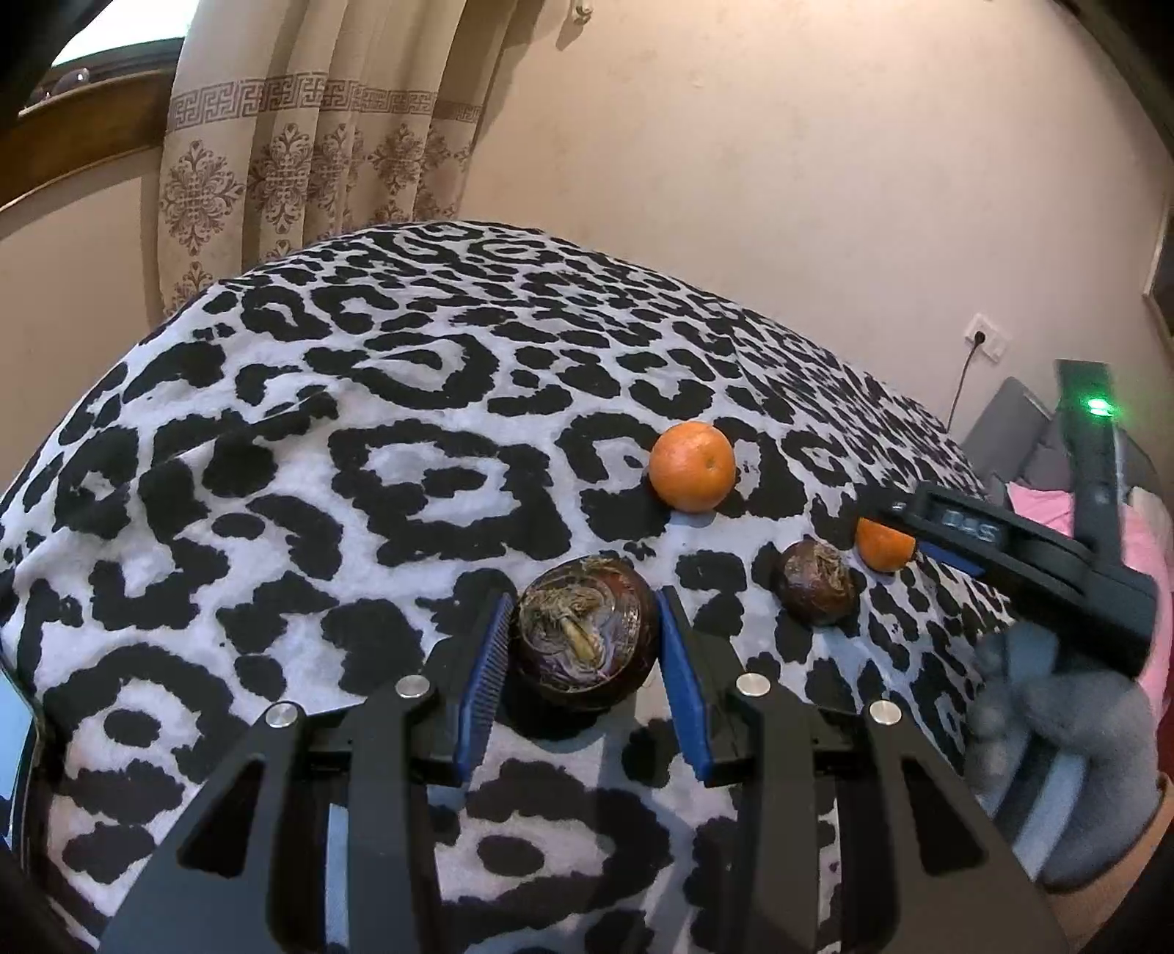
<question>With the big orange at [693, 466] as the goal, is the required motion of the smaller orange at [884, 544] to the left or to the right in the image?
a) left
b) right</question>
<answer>a</answer>
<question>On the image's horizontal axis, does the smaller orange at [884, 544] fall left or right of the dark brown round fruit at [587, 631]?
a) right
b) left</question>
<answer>a</answer>
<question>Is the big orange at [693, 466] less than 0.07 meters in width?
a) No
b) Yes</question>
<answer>b</answer>
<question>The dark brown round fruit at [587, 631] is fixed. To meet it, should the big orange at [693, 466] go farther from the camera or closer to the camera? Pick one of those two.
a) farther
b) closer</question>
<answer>b</answer>
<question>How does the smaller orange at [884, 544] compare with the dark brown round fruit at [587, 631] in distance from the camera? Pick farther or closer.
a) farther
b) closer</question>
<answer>a</answer>
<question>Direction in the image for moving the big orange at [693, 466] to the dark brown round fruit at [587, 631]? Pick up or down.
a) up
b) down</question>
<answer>b</answer>
